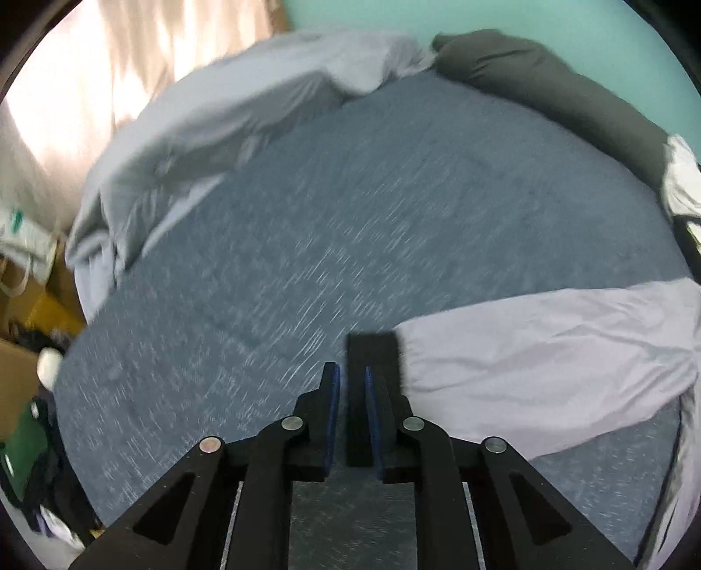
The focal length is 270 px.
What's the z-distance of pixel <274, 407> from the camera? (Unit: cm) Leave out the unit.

18.9

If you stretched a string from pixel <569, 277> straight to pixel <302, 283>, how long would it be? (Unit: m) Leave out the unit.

0.293

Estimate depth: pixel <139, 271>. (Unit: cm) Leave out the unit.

28.1

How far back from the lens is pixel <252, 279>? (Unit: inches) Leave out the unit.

10.0

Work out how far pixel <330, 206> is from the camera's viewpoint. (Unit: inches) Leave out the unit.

11.9

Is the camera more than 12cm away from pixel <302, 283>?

yes

